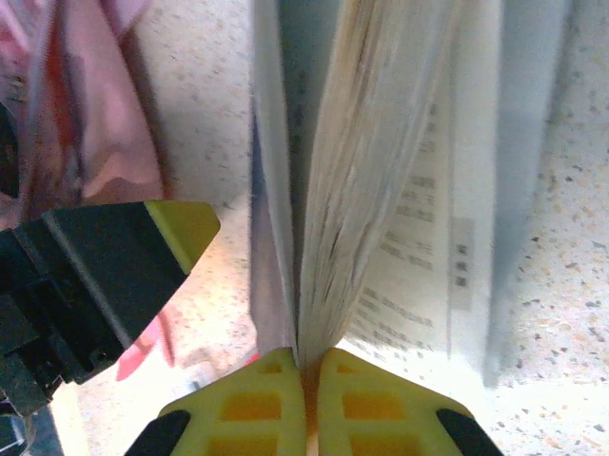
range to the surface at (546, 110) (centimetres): 12.0
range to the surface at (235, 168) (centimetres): 21.1
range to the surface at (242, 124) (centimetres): 20.3
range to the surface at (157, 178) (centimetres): 24.8
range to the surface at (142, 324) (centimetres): 14.5
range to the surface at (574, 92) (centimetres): 11.6
